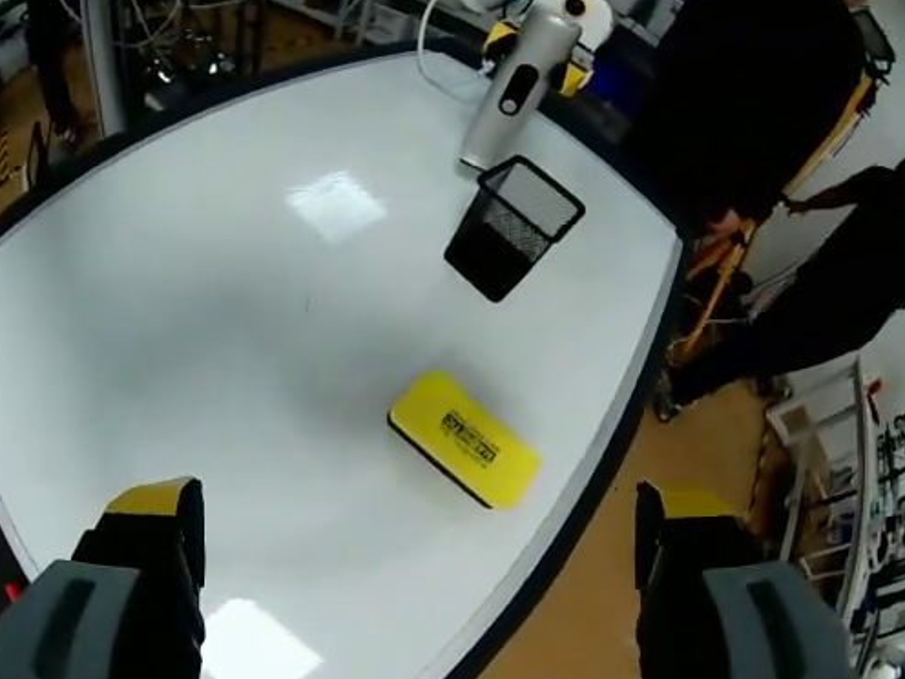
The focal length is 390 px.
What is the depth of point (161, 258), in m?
0.28
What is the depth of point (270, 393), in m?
0.26
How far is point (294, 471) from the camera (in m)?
0.24
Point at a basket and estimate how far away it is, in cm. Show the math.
Position in the image: (509, 240)
Endpoints: (476, 197), (541, 257)
Span in pixels = sqrt((541 - 476)^2 + (257 - 197)^2) = 88 px
True span: about 6.9 cm
Depth = focal length * true span / span in pixels = 390 * 6.9 / 88 = 30.6 cm
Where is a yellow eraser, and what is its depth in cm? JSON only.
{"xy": [460, 438], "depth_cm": 25.1}
